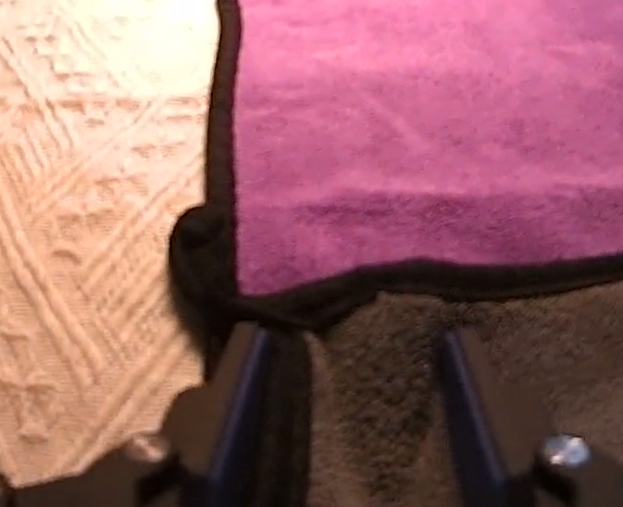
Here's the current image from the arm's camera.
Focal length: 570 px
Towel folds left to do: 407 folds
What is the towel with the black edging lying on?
A cream patterned cloth
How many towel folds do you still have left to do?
407 folds
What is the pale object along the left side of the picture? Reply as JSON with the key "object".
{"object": "cream textured cloth"}
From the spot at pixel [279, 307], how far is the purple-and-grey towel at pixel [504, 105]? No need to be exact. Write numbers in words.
twelve centimetres
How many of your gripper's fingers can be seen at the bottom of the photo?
Two fingers
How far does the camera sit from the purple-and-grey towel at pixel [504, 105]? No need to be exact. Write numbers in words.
nineteen centimetres
